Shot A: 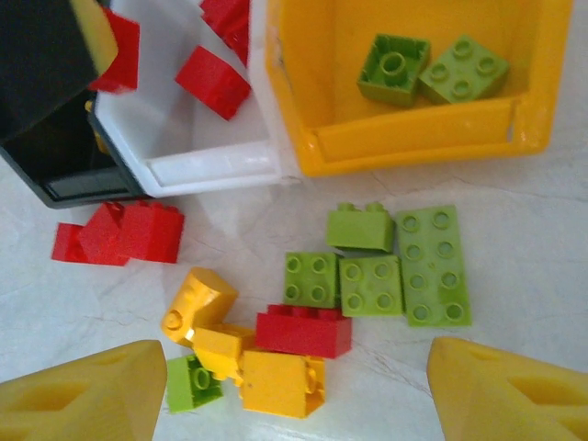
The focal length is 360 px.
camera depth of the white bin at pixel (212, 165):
22.8 centimetres
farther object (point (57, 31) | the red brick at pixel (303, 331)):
The red brick at pixel (303, 331)
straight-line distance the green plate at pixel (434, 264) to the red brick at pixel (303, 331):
7.7 centimetres
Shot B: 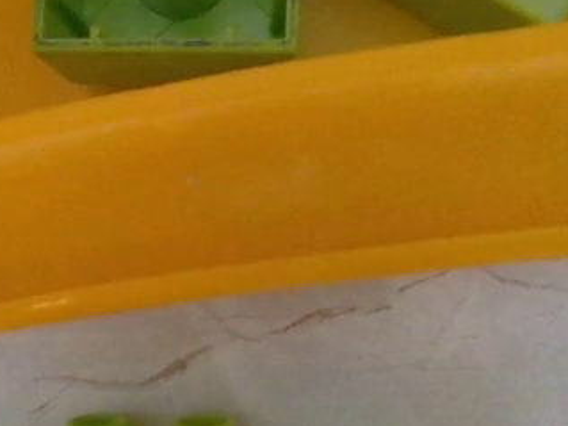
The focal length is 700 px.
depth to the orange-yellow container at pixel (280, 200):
6.8 centimetres
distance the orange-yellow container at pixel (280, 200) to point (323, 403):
5.0 centimetres
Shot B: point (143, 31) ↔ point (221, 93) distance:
4.0 centimetres
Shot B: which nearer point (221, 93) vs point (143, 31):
Point (221, 93)
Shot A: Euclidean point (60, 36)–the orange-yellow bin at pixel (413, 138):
15.1 centimetres
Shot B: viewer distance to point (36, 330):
10.8 centimetres
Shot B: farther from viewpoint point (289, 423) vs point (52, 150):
Point (289, 423)
